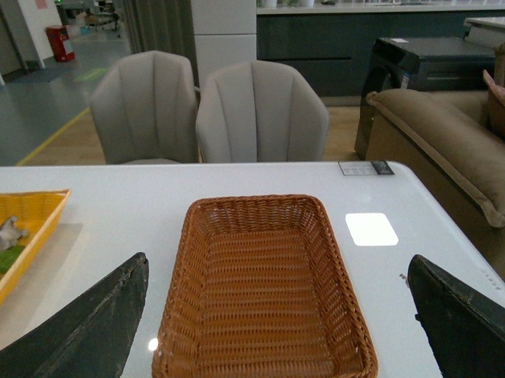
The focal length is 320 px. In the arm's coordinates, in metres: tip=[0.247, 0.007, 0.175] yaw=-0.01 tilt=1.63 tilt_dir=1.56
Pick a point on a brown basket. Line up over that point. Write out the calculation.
Brown basket: pixel (262, 305)
Where the gripper would land: below the picture
Error right in the picture ≈ -0.004 m
Error up in the picture ≈ 0.257 m
Picture right, in the arm's axes = (cos(yaw), sin(yaw)) = (cos(-0.01), sin(-0.01)) = (1.000, -0.010)
Picture up, in the arm's axes = (-sin(yaw), cos(yaw)) = (0.010, 1.000)
Move = error right × picture right + error up × picture up = -0.004 × (1.000, -0.010) + 0.257 × (0.010, 1.000) = (-0.001, 0.257) m
Goal = tip + move = (0.247, 0.007) + (-0.001, 0.257) = (0.246, 0.264) m
Distance to move = √((-0.001)² + 0.257²) = 0.257 m
Lined up before the move (within 0.02 m)? 0.257 ≥ 0.02, so no
